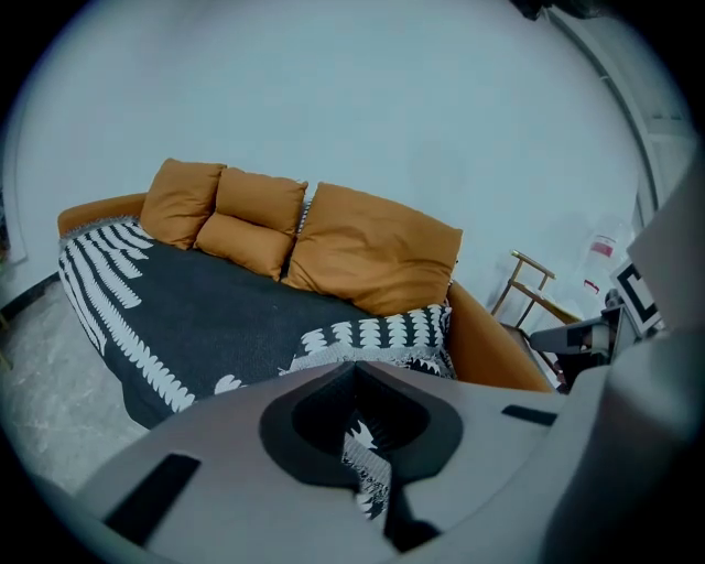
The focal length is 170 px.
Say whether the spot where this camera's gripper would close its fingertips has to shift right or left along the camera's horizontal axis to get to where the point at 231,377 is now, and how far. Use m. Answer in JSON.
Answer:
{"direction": "left", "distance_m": 0.201}

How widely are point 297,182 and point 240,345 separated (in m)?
0.49

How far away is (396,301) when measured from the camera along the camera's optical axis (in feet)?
1.52

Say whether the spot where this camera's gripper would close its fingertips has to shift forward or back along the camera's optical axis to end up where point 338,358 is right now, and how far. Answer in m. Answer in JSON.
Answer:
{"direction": "forward", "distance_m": 0.167}

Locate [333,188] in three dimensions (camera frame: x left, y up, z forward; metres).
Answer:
(0.060, 0.295, 0.489)

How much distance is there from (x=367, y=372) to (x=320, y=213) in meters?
0.48

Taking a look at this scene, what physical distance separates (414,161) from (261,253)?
62.7cm

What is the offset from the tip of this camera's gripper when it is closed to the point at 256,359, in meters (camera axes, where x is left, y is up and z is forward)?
(0.175, -0.084, 0.142)

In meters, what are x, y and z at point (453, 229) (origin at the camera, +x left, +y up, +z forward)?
(-0.341, 0.174, 0.497)

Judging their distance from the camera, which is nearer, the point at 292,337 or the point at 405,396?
the point at 405,396

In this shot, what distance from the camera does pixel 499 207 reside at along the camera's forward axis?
1.764 feet

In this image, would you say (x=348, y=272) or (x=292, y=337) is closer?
(x=292, y=337)

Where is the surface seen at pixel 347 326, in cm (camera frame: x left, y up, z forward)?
(1.0, -9.8, 35.3)

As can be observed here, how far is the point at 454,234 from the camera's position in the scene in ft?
1.62

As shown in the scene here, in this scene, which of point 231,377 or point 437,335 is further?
point 437,335

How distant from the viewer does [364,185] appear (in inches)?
22.52

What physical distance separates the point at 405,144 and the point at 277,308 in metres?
0.69

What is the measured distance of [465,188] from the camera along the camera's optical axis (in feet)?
1.75

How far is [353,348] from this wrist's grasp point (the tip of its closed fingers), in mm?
234

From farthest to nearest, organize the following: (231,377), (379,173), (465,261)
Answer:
1. (465,261)
2. (379,173)
3. (231,377)

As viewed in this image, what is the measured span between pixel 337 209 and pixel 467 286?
2.240 ft

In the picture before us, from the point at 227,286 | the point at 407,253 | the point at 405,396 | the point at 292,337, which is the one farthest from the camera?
the point at 407,253

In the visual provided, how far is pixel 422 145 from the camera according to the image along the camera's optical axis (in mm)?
488

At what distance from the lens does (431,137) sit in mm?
468

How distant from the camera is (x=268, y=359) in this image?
10.22 inches

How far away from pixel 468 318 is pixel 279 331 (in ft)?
1.64

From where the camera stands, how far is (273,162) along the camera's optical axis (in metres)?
0.55
